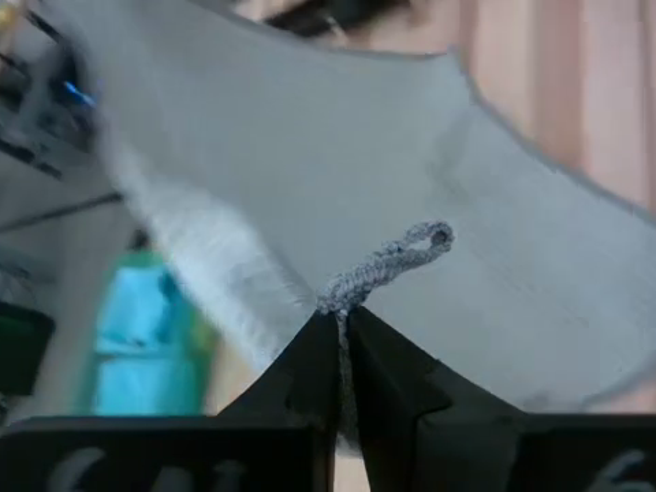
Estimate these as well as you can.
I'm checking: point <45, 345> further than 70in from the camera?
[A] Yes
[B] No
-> A
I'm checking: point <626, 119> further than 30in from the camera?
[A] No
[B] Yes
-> A
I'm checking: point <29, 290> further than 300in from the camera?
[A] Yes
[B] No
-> B
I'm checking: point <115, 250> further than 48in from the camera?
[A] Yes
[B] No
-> A
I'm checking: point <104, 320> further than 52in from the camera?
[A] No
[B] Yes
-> A
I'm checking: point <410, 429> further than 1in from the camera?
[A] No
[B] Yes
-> B
